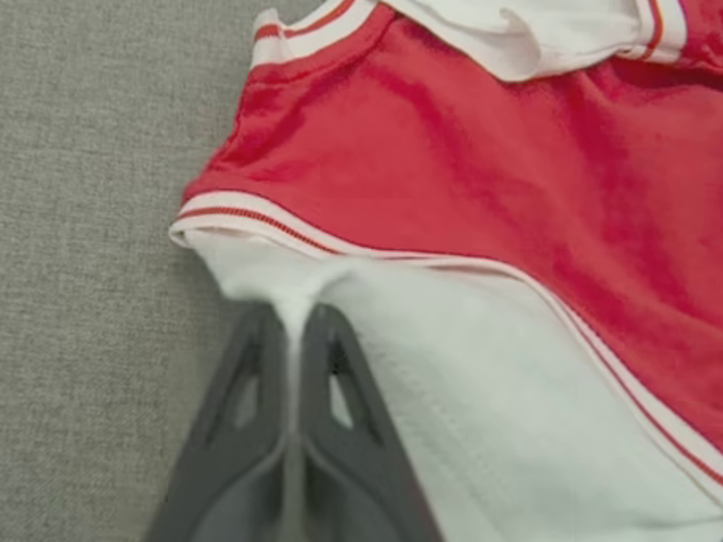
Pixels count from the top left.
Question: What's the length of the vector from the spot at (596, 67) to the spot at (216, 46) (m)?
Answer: 0.138 meters

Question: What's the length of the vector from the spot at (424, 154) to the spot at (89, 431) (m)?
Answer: 0.131 meters

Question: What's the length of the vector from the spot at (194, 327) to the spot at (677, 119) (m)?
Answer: 0.176 meters

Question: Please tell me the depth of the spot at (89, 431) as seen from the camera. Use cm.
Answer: 17.1 centimeters

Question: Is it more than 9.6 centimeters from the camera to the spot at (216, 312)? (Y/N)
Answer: Y

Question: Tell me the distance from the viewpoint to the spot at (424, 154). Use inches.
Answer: 9.6 inches

